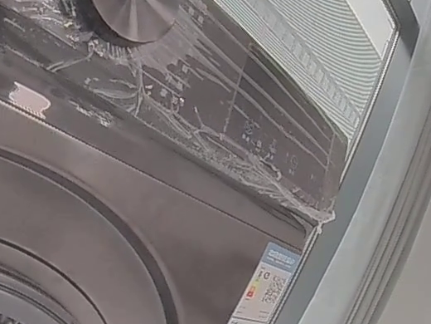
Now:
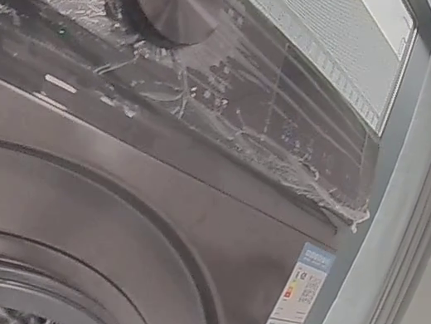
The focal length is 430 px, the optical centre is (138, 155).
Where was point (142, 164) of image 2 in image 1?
[97, 162]
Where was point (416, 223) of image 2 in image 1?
[394, 224]
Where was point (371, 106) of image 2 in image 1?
[353, 106]
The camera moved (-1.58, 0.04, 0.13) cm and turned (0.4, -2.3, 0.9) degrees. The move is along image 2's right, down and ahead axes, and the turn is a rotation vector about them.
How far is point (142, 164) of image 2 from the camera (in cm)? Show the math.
Match in image 1: (97, 162)
Lens distortion: small
Without the rotation = (97, 162) rotated by (-0.4, 2.3, -0.9) degrees = (114, 165)
Parallax in x = 114 - 142 = -28 px
Pixels from centre = 114 - 138 = -24 px
Depth = (focal length * move right - pixels from centre * move ahead) / parallax = (430 * (-1.58) - (-24) * 0.13) / (-28) = (-679.4 - (-3.12)) / (-28) = -676.28 / (-28) = 24.2 cm
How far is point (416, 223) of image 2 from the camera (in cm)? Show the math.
Match in image 1: (394, 224)
Lens distortion: too large to triangulate
Estimated depth: about 176.4 cm
